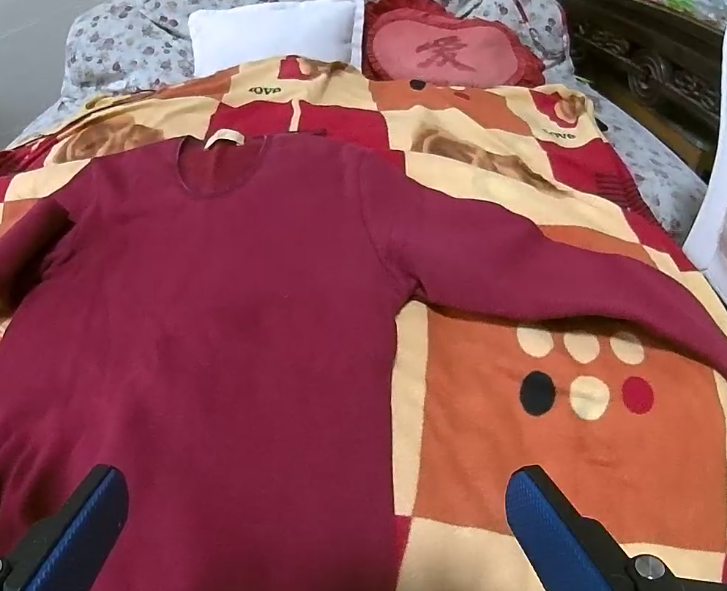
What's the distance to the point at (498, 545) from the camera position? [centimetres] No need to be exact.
Around 23 centimetres.

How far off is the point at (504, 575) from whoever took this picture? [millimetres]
Around 214 millimetres.

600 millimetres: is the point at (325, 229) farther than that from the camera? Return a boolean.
False

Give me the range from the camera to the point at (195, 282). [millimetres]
Around 363 millimetres.

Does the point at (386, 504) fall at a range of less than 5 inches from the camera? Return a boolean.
False

